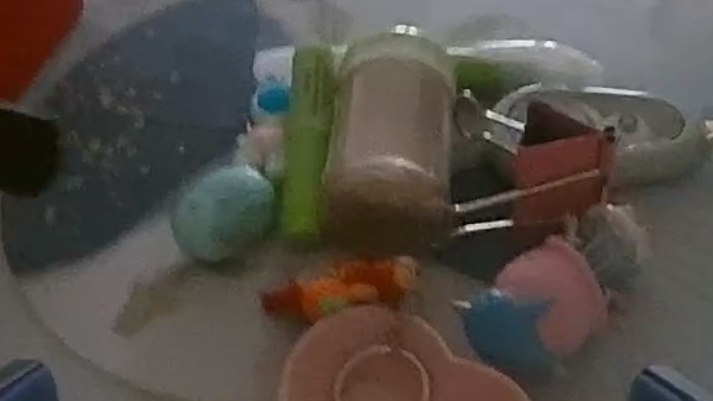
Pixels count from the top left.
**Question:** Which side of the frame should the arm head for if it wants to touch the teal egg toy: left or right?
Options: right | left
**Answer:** left

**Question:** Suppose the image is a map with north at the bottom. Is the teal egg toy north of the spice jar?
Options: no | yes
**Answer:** yes

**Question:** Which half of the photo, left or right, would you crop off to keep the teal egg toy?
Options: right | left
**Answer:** right

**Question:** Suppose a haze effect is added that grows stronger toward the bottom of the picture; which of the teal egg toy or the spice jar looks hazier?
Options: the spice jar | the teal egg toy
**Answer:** the teal egg toy

